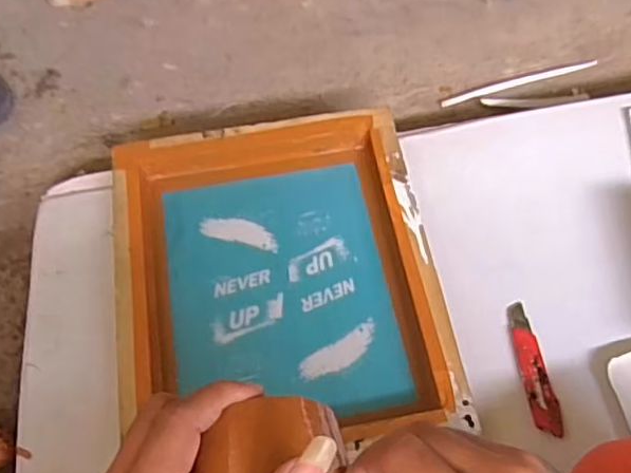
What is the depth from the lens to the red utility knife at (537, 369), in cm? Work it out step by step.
Opposite edges: (510, 303), (555, 437)
Physical span across the line of sight: about 16.8 cm
Apparent span = sqrt((555 - 510)^2 + (437 - 303)^2) = 141 px
Focal length: about 660 px
Distance = focal length * physical span / apparent span = 660 * 16.8 / 141 = 78.6 cm
